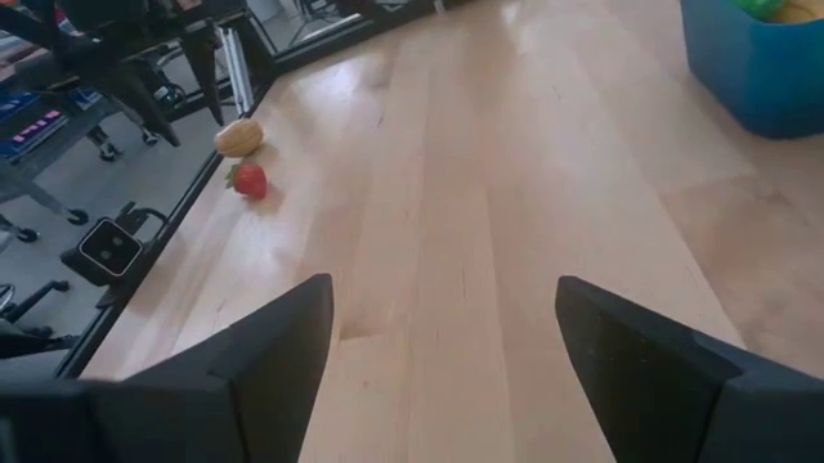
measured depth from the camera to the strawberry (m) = 0.406
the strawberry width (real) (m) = 0.038
